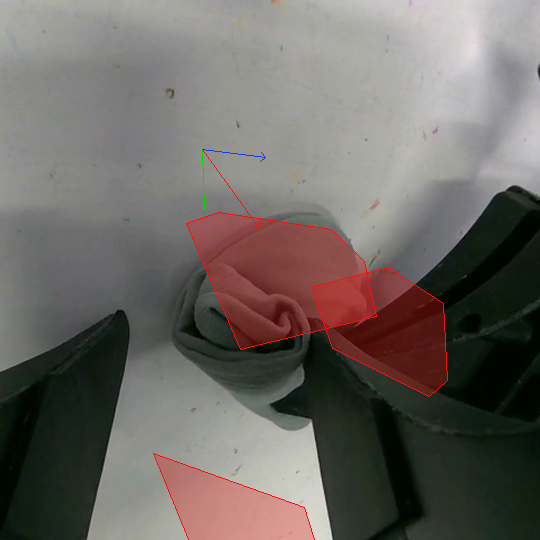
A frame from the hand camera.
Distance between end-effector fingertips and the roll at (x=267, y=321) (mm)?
18

